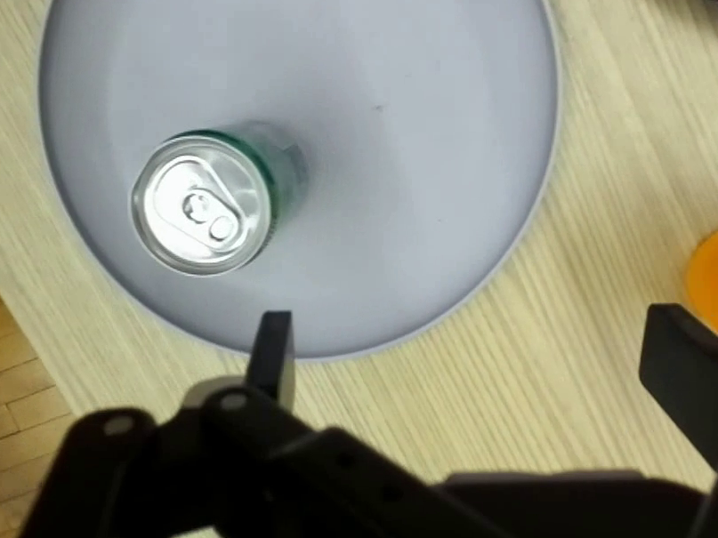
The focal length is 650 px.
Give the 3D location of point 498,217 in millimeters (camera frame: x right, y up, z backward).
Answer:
(72, 27, -341)

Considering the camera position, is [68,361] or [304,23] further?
[68,361]

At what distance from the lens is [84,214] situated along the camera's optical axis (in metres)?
0.352

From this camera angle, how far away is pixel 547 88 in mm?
327

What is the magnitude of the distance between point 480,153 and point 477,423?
0.148 m

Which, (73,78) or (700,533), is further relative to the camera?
(73,78)

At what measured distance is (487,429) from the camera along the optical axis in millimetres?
364

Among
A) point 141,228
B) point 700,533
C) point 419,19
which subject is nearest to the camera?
point 700,533

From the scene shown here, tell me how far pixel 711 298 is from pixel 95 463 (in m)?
0.290

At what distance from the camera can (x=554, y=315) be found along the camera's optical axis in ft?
1.155

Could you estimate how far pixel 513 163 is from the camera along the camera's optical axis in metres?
0.336

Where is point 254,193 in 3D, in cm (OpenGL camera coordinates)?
(-3.9, 2.8, -24.2)

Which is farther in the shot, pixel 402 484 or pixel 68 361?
pixel 68 361

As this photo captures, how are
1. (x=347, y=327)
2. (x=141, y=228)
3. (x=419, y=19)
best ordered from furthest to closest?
(x=347, y=327)
(x=419, y=19)
(x=141, y=228)

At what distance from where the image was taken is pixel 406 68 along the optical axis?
0.331 metres

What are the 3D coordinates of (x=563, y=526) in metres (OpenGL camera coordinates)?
(0.028, -0.035, -0.089)

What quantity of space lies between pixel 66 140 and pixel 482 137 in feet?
0.723

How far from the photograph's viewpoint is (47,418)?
1334mm

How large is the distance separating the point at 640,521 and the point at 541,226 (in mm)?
266

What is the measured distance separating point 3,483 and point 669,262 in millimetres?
1448

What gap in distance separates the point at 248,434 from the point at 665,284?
0.300 meters

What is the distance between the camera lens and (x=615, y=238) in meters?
0.343

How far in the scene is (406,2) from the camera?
1.065ft
